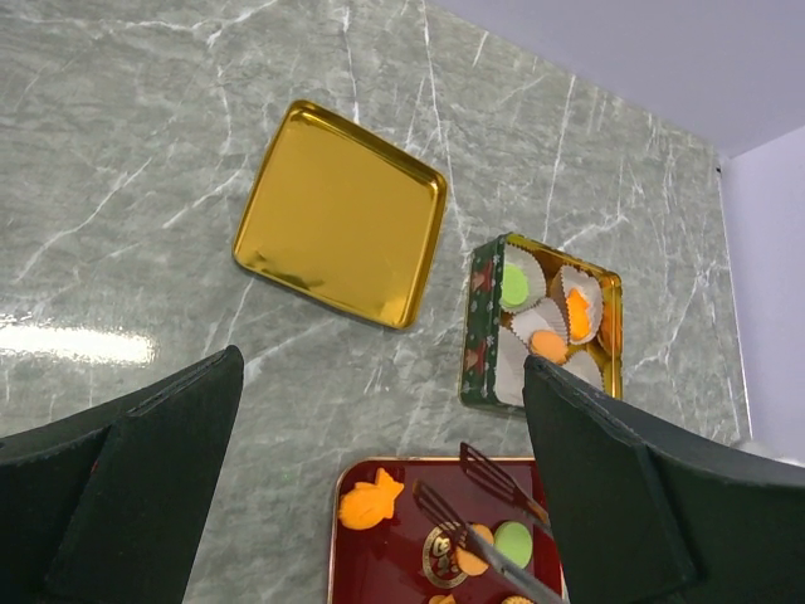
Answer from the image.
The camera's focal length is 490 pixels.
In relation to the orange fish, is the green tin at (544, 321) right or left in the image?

right

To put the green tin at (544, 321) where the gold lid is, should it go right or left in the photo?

left

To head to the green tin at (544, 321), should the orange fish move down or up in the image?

up

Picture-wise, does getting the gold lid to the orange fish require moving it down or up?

down

